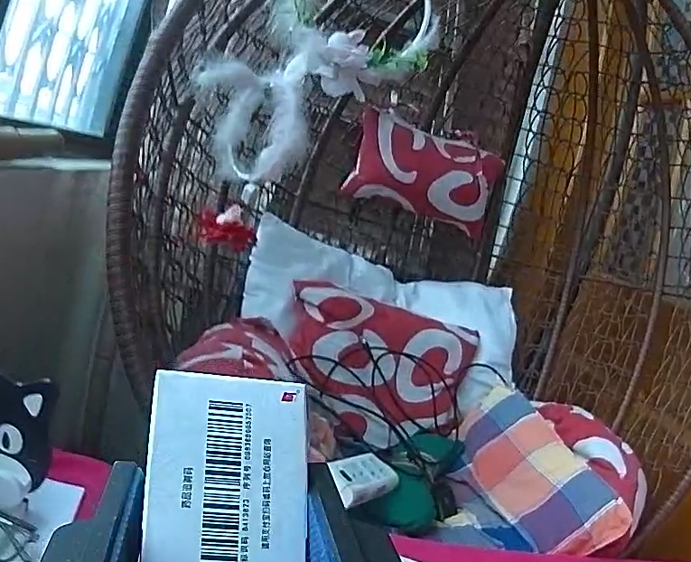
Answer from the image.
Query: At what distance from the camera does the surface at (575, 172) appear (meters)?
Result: Looks like 1.222 m.
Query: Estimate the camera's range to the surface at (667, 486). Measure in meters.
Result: That's 0.726 m.
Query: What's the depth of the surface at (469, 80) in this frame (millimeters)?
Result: It's roughly 1079 mm from the lens.
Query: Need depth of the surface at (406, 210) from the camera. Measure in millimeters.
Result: The depth is 1134 mm.
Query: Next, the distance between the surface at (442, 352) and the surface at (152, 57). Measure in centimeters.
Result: That's roughly 73.5 cm.
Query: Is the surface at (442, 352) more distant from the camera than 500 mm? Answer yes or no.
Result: Yes
